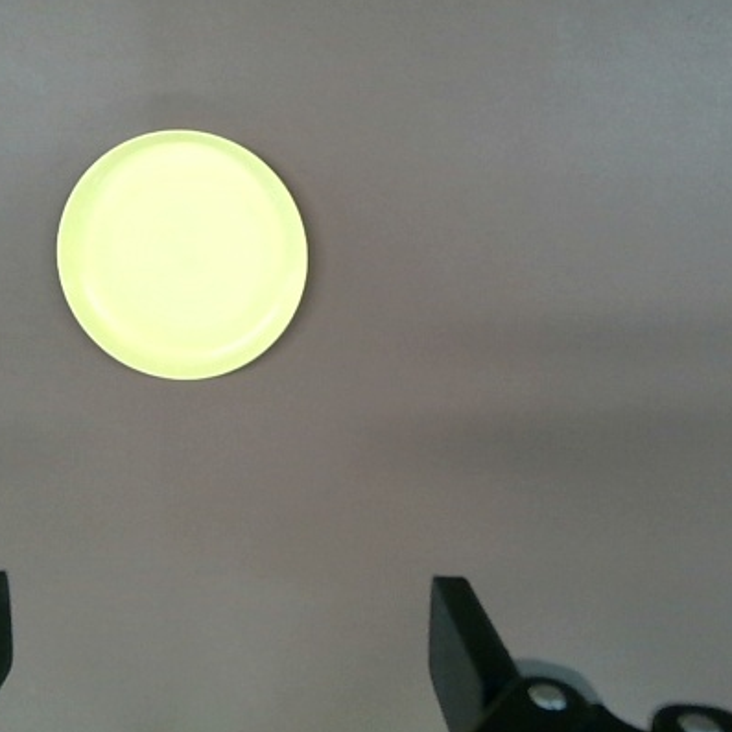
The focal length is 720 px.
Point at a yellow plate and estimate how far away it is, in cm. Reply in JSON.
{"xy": [183, 247], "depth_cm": 53.7}
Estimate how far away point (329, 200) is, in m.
0.530
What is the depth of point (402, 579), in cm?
59.2
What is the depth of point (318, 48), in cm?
50.8
